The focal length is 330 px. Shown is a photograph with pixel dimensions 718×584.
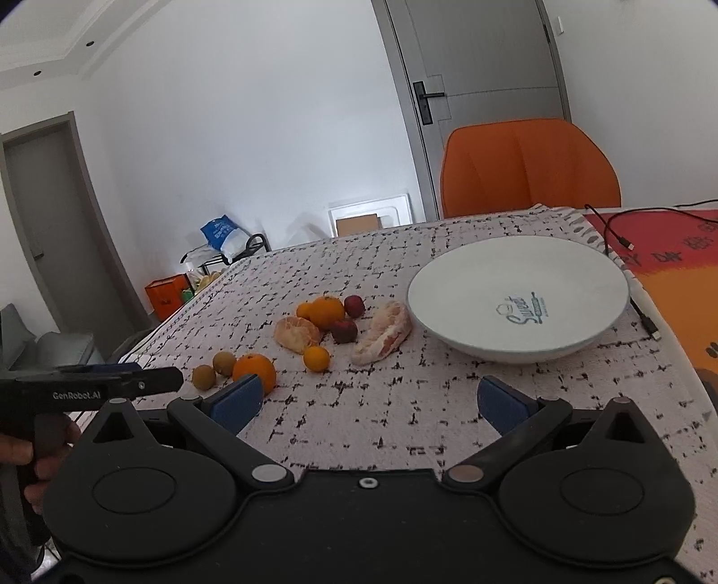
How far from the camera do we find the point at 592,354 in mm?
223

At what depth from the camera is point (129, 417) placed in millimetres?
66

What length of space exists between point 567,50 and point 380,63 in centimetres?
96.1

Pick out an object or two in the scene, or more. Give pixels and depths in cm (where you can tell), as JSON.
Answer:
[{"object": "black cable", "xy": [610, 229]}, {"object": "bowl", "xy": [449, 287], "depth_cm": 33.8}, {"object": "red-orange mat", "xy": [673, 269]}]

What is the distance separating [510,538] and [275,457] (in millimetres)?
216

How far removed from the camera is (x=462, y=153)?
0.734 m

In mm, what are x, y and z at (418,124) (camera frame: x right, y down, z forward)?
(257, -885, 1554)

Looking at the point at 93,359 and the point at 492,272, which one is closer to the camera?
the point at 492,272

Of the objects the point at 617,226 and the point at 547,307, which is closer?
the point at 547,307

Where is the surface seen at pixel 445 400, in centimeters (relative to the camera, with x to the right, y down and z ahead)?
(5.6, 7.6, 23.3)

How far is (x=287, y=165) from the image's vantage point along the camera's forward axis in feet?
5.958

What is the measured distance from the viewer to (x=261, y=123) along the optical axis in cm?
170.3

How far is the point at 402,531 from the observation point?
43 mm

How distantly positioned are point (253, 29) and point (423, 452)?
2154 mm

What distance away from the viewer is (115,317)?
224.3 cm

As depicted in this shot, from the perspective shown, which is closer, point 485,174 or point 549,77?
point 485,174

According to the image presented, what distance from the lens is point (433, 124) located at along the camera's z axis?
153.5 cm

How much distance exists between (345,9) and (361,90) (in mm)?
507
